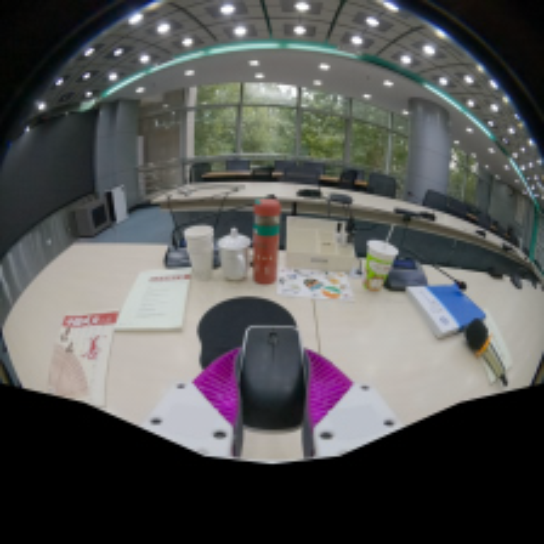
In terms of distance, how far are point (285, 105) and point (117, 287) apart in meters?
5.30

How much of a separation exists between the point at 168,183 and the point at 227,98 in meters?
2.65

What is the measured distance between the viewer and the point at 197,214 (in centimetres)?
202.9

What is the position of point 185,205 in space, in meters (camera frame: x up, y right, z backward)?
(0.579, -0.758, -1.694)

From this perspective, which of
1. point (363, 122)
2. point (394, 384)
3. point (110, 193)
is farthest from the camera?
point (363, 122)

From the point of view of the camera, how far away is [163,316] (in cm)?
43.4

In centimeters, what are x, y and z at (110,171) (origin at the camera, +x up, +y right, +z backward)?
(218.6, -353.5, -317.4)

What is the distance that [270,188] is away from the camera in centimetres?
200.7

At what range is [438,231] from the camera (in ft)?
5.19

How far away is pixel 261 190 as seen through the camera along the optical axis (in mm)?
1867

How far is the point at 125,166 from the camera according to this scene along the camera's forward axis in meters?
3.63

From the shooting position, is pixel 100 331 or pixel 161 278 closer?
pixel 100 331

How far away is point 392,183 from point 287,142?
290.5 centimetres

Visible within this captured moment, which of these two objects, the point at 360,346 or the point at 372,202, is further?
the point at 372,202

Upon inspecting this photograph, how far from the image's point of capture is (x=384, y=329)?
0.44 metres

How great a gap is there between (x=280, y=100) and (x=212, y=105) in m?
1.65

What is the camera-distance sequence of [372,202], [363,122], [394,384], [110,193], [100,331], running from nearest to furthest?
[394,384], [100,331], [372,202], [110,193], [363,122]

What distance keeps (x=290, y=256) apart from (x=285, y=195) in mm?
1186

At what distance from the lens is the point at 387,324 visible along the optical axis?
457 millimetres

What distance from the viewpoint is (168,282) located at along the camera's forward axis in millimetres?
553

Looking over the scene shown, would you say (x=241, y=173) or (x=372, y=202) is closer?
(x=372, y=202)

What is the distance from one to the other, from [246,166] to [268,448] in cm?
449.8

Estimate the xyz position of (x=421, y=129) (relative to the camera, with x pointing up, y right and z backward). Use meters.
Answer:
(2.744, 2.892, -2.558)
